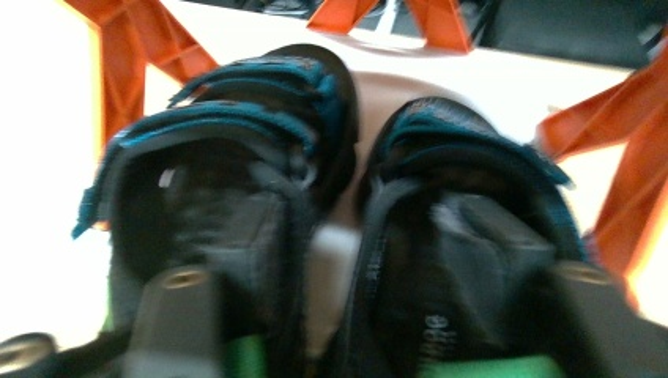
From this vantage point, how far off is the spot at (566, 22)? roughly 920 mm
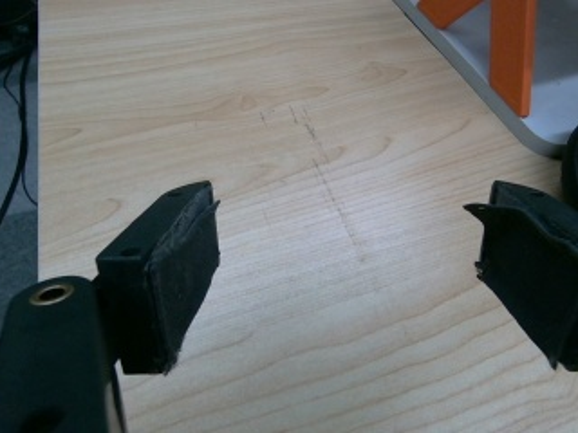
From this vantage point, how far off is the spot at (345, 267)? roughly 202 mm
